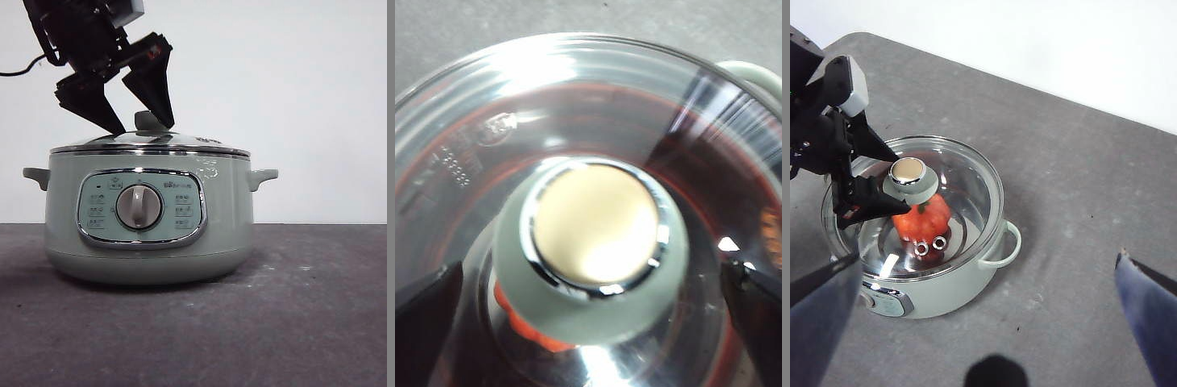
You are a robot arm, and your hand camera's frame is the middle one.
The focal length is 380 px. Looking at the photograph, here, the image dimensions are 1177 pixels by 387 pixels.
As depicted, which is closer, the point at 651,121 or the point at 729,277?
the point at 729,277

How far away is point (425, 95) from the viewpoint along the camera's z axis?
0.19m

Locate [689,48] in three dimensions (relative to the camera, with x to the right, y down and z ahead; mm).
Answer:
(101, -146, 385)

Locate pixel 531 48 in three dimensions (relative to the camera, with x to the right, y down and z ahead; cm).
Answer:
(-3.0, -7.6, 20.3)

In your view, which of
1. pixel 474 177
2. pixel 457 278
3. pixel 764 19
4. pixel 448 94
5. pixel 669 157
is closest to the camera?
pixel 457 278

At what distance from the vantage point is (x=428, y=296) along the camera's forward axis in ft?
0.35

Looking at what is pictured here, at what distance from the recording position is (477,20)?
38.4 cm

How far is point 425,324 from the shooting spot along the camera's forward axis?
106 mm

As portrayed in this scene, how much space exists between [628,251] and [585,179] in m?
0.03

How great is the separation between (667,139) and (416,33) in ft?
0.94

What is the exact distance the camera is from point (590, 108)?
22.1 cm

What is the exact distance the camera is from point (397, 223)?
0.19m

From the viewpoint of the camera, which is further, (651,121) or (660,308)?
(651,121)

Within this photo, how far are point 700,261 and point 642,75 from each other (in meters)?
0.12

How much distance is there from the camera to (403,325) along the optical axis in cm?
9.6

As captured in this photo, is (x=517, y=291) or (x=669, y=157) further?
(x=669, y=157)

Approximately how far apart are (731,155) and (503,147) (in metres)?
0.13

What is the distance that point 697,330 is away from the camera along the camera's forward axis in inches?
9.23

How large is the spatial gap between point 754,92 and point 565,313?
0.16 meters

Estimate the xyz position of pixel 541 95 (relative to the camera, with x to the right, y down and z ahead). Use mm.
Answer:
(-26, -53, 211)

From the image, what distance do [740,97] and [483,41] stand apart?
0.868 feet

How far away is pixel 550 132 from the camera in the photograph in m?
0.22

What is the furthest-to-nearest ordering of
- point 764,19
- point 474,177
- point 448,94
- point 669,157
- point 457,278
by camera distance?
point 764,19
point 669,157
point 474,177
point 448,94
point 457,278
